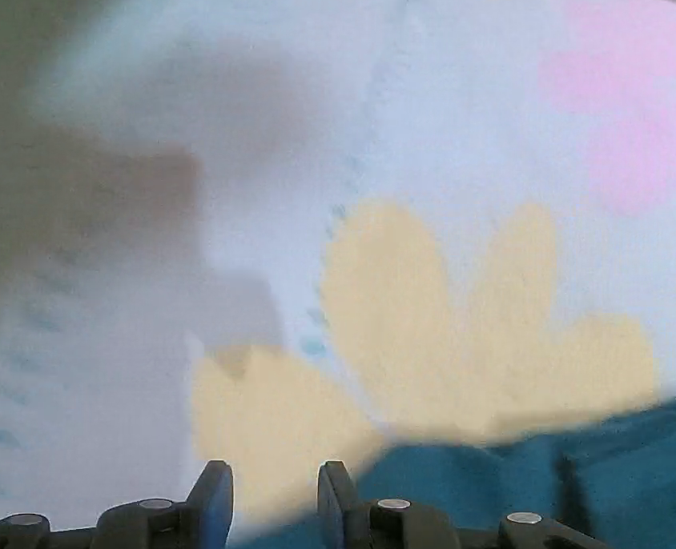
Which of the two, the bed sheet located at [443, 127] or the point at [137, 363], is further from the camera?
bed sheet located at [443, 127]
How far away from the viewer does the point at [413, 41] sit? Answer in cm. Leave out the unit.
42.7
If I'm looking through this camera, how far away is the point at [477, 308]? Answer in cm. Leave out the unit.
30.4
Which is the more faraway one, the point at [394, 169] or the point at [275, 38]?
point at [275, 38]
